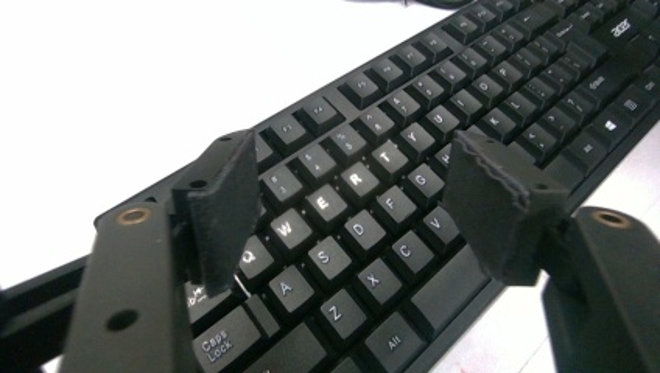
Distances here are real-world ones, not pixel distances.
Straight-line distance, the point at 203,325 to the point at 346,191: 0.08 m.
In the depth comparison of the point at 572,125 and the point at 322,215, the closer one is the point at 322,215.
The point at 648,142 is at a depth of 0.20 m.
